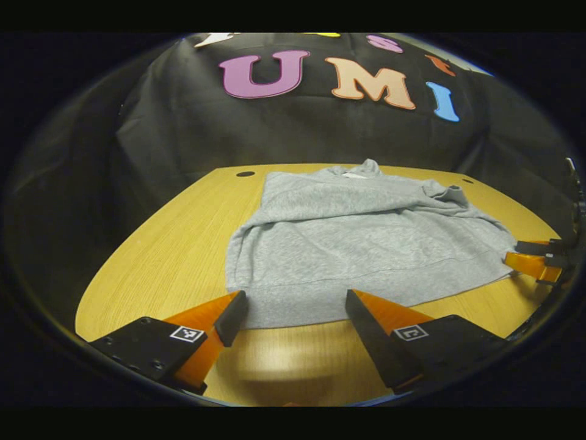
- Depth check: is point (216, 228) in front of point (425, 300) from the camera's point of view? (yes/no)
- no
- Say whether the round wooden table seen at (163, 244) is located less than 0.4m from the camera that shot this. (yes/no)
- yes
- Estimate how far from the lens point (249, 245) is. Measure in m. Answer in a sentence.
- The depth is 0.203m.
